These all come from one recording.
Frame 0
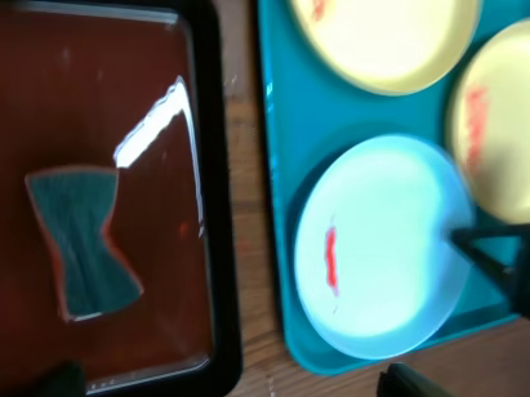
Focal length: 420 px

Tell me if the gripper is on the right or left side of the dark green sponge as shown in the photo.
Right.
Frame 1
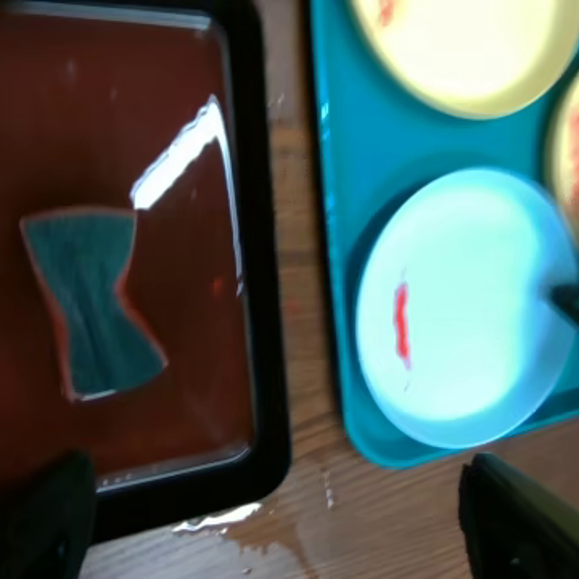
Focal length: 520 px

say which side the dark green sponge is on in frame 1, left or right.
Left.
